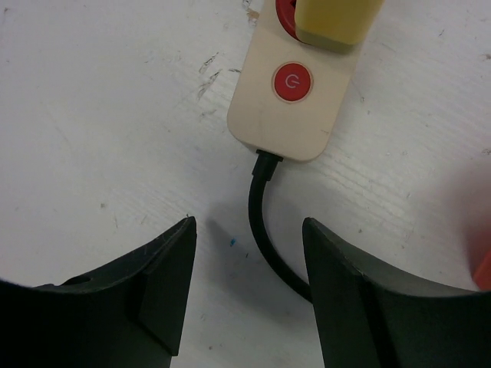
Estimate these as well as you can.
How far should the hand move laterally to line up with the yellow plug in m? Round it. Right 0.03 meters
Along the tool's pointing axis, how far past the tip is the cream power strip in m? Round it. 0.03 meters
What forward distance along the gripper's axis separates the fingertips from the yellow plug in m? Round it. 0.02 meters
